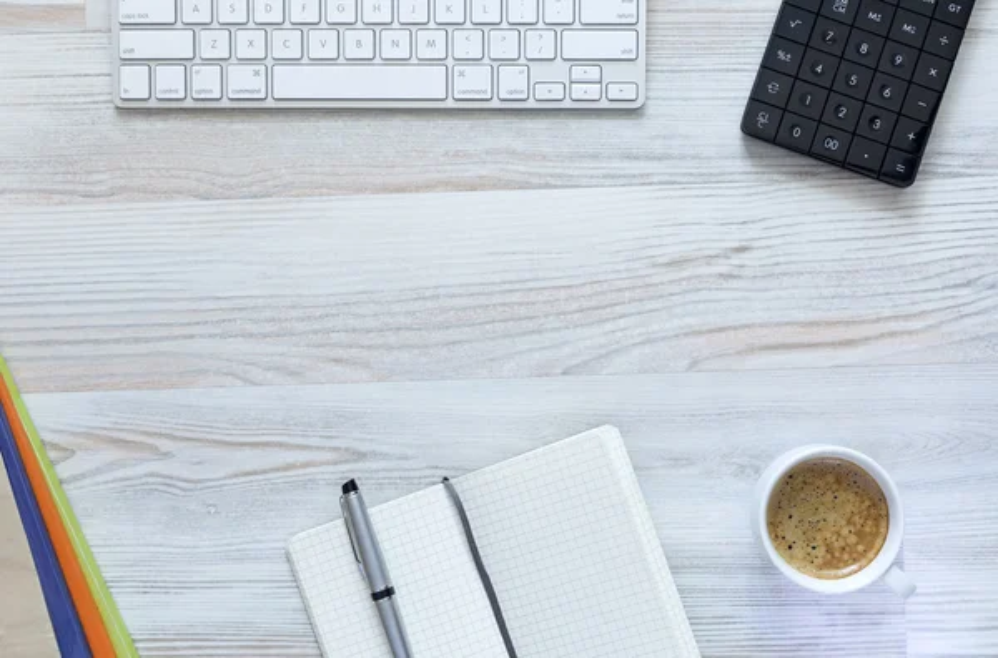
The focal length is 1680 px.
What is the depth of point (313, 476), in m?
0.88
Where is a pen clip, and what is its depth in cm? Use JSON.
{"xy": [351, 534], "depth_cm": 85.3}
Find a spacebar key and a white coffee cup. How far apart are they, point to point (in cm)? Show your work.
Spacebar key: pixel (360, 82), depth: about 87.2 cm
White coffee cup: pixel (892, 529), depth: about 84.7 cm
Gap in the image plane: about 35.6 cm
Depth gap = 87.2 - 84.7 = 2.5 cm
Straight-line distance = sqrt(gap in the image plane^2 + depth gap^2) = sqrt(35.6^2 + 2.5^2) = 35.7 cm
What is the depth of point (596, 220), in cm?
88.2
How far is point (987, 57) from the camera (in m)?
0.89
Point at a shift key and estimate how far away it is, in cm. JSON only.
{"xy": [599, 45], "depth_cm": 87.3}
